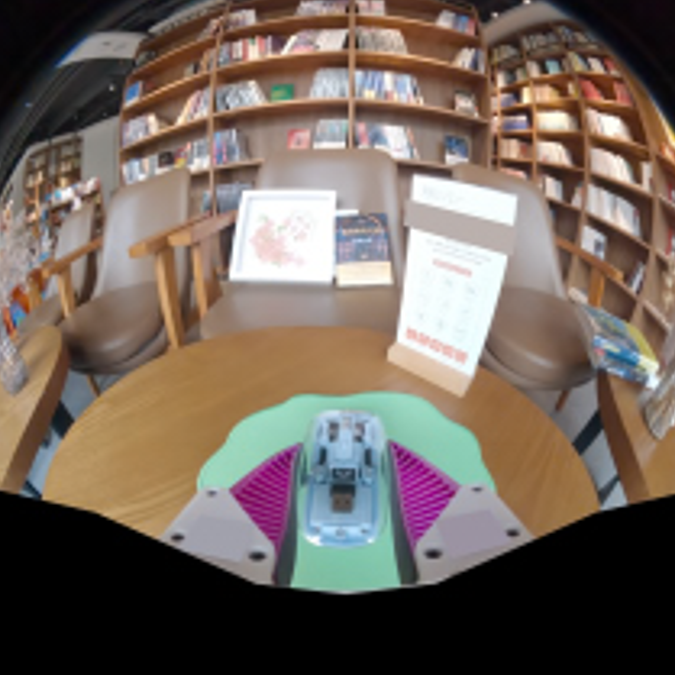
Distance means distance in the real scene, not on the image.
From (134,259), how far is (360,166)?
885mm

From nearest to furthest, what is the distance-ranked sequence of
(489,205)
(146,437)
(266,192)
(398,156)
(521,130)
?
(489,205) → (146,437) → (266,192) → (398,156) → (521,130)

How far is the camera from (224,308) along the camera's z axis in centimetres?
66.7

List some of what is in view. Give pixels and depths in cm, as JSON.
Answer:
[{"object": "round wooden table", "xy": [130, 415], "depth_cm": 25.5}, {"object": "white sign card", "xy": [453, 301], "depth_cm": 27.5}, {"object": "green mat", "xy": [218, 463], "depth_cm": 22.2}]

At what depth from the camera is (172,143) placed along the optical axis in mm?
1463

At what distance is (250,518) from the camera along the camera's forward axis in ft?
0.27

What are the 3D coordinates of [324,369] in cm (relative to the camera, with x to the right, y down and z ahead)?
(-1.5, 3.8, 33.5)

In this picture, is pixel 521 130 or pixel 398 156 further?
pixel 521 130

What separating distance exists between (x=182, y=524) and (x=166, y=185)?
3.658ft

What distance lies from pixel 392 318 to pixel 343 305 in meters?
0.12

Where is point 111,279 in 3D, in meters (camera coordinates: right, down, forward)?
(-0.915, -0.233, 0.839)

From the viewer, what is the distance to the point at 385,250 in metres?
0.77

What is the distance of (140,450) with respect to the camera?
0.22m

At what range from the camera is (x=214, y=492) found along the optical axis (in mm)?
93

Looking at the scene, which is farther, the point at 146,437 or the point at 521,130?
the point at 521,130

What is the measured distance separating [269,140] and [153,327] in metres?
1.62

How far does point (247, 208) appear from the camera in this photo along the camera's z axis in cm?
76.0

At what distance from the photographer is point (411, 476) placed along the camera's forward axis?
0.11 m
